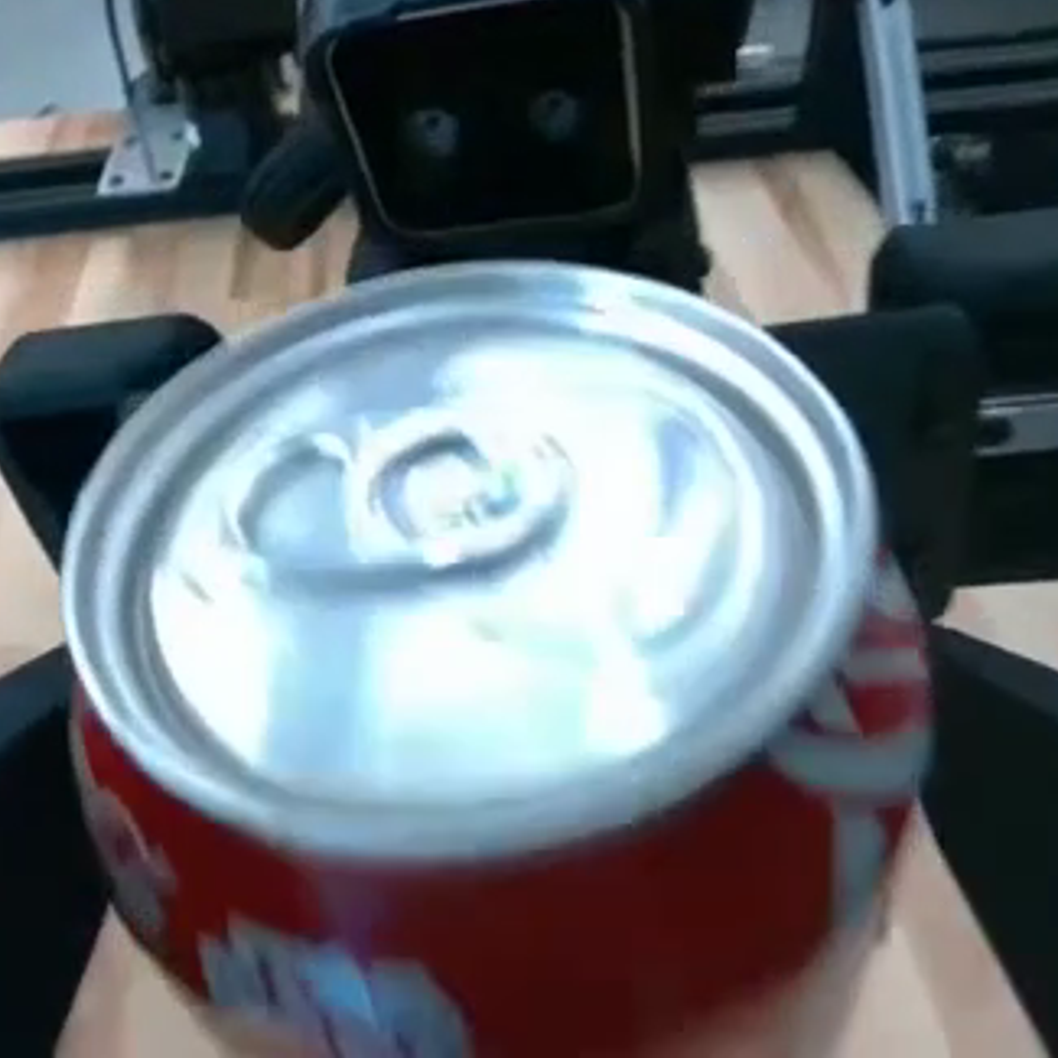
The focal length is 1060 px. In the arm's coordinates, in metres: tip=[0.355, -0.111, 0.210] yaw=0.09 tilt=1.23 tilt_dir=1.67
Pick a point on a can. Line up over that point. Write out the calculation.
Can: pixel (499, 734)
Where the gripper would land: (529, 666)
Offset right in the picture ~ -0.004 m
Offset up in the picture ~ -0.032 m
Picture right, in the arm's axes = (cos(yaw), sin(yaw)) = (cos(0.09), sin(0.09)) = (0.996, 0.090)
Picture up, in the arm's axes = (-sin(yaw), cos(yaw)) = (-0.090, 0.996)
Move = offset right * picture right + offset up * picture up = -0.004 * (0.996, 0.090) + (-0.032) * (-0.090, 0.996) = (-0.001, -0.032) m
Target = tip + move = (0.355, -0.111) + (-0.001, -0.032) = (0.354, -0.143) m
Distance to move = sqrt((-0.001)**2 + (-0.032)**2) = 0.032 m
Lined up before the move (within 0.02 m)? 0.032 >= 0.02, so no
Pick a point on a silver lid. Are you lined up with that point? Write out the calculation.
Silver lid: pixel (476, 525)
Where the gripper would land: (529, 666)
Offset right in the picture ~ -0.005 m
Offset up in the picture ~ -0.018 m, ignoring height (the point only appears above the landing spot because of the viewpoint)
Picture right, in the arm's axes = (cos(yaw), sin(yaw)) = (cos(0.09), sin(0.09)) = (0.996, 0.090)
Picture up, in the arm's axes = (-sin(yaw), cos(yaw)) = (-0.090, 0.996)
Move = offset right * picture right + offset up * picture up = -0.005 * (0.996, 0.090) + (-0.018) * (-0.090, 0.996) = (-0.003, -0.018) m
Target = tip + move = (0.355, -0.111) + (-0.003, -0.018) = (0.352, -0.129) m
Distance to move = sqrt((-0.003)**2 + (-0.018)**2) = 0.018 m
Lined up (within 0.02 m)? 0.018 < 0.02, so yes
